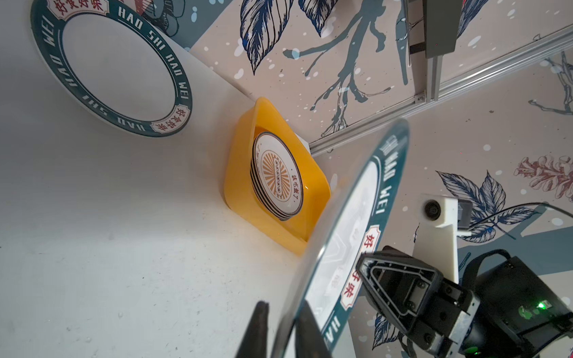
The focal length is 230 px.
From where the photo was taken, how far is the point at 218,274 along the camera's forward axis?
0.33 meters

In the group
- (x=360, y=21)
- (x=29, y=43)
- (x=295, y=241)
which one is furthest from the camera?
(x=360, y=21)

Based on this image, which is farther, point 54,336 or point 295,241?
point 295,241

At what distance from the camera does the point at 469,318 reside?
21.2 centimetres

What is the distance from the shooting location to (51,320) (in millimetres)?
175

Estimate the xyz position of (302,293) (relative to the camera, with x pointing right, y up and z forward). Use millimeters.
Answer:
(6, -40, 86)

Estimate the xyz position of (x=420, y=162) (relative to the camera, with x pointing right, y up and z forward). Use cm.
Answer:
(41.3, 4.6, 71.5)

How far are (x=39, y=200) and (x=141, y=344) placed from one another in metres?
0.16

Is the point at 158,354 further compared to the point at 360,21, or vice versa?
the point at 360,21

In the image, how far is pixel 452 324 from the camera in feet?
0.69

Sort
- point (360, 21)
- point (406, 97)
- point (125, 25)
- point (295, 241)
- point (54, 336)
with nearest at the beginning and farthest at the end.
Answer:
point (54, 336) < point (125, 25) < point (295, 241) < point (360, 21) < point (406, 97)

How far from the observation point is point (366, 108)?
2.484ft

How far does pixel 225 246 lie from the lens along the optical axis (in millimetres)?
356

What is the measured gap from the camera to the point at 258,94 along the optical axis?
1.937 ft

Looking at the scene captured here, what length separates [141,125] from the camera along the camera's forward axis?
0.928ft

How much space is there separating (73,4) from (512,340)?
58.9 cm

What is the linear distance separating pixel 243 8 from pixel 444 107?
25.43 inches

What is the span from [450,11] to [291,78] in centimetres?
34.9

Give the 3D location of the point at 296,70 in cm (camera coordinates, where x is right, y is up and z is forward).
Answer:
(2.3, 24.4, 55.2)

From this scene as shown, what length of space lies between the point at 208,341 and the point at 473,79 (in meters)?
0.88

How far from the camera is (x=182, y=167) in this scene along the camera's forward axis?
13.02 inches

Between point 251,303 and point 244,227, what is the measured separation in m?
0.12

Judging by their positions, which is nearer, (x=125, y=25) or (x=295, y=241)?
(x=125, y=25)
